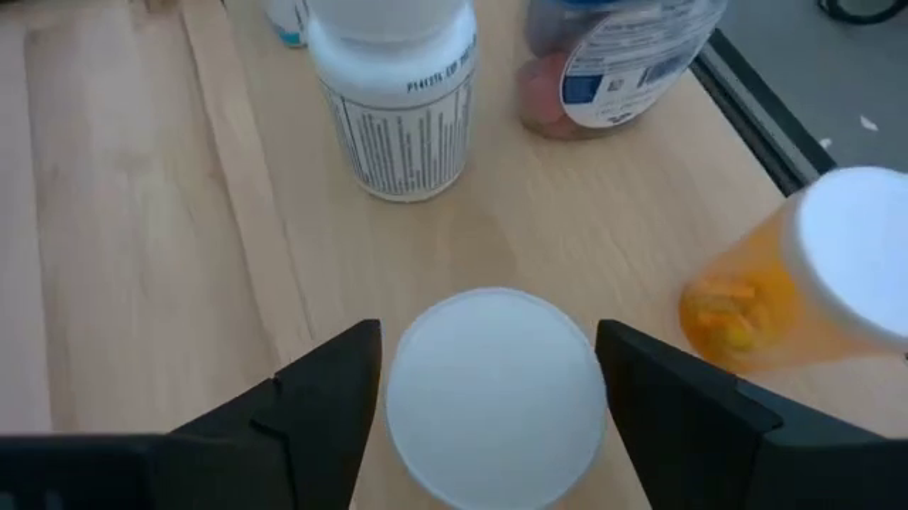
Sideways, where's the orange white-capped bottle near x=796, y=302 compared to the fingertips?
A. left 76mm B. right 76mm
B
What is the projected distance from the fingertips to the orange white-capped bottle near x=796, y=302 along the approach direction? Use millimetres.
8mm
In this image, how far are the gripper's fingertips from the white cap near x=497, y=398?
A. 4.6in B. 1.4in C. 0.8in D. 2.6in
C
